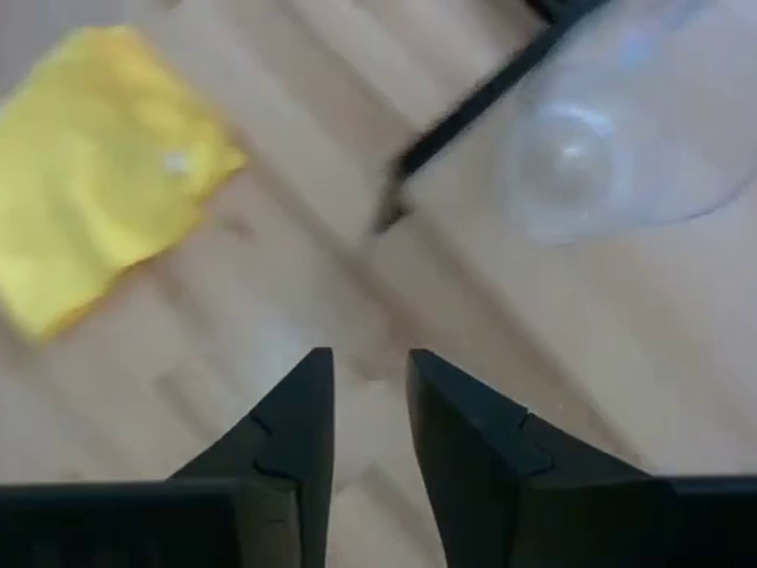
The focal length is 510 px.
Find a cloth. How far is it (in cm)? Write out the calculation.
Pixel: (63, 198)
Edges: (3, 104), (150, 254)
Apparent size = sqrt((150 - 3)^2 + (254 - 104)^2) = 210 px
True size: about 15.7 cm
Depth = focal length * true size / apparent size = 510 * 15.7 / 210 = 38.1 cm
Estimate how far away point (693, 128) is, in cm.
23.6
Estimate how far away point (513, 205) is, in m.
0.235
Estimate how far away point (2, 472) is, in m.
0.389
